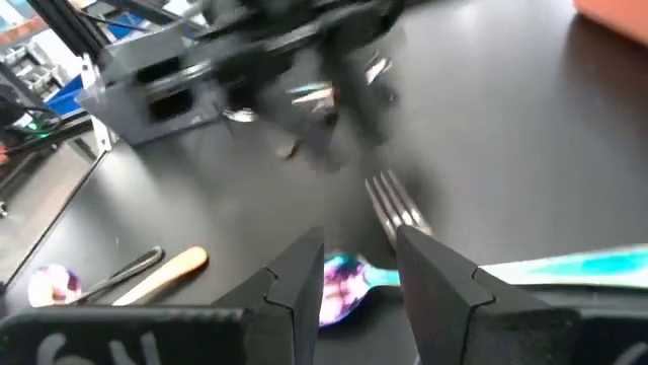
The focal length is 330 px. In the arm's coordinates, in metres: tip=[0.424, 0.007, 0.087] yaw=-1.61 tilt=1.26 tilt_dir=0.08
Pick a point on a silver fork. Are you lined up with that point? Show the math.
Silver fork: pixel (394, 211)
Where the gripper would land if lowered vertically: (409, 351)
Error right in the picture ≈ 0.008 m, after correcting for the viewing angle (in raw pixels, the point is left of the landing spot)
Error up in the picture ≈ 0.093 m
Picture right, in the arm's axes = (cos(yaw), sin(yaw)) = (cos(-1.61), sin(-1.61)) = (-0.039, -0.999)
Picture up, in the arm's axes = (-sin(yaw), cos(yaw)) = (0.999, -0.039)
Move = error right × picture right + error up × picture up = 0.008 × (-0.039, -0.999) + 0.093 × (0.999, -0.039) = (0.093, -0.012) m
Goal = tip + move = (0.424, 0.007) + (0.093, -0.012) = (0.517, -0.005) m
Distance to move = √(0.093² + (-0.012)²) = 0.094 m
Lined up (within 0.02 m)? 0.094 ≥ 0.02, so no
